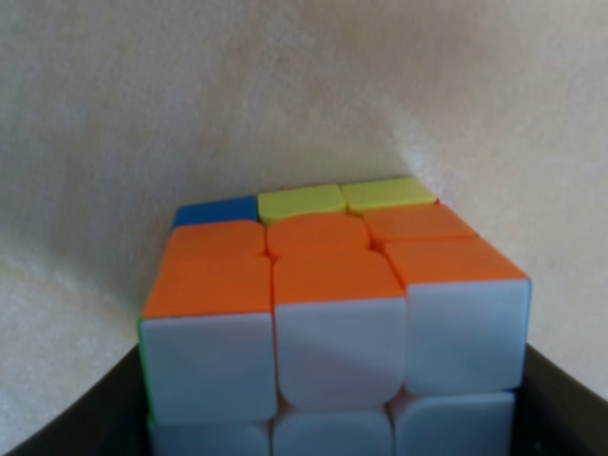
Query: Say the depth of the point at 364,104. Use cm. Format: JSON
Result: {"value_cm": 13}
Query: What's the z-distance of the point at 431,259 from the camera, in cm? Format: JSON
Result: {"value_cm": 8}
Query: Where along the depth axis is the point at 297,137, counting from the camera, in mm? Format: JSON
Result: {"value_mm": 130}
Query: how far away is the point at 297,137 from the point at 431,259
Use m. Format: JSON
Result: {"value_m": 0.06}
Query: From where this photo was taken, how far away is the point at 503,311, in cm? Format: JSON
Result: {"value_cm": 8}
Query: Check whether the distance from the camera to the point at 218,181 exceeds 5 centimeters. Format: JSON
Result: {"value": true}
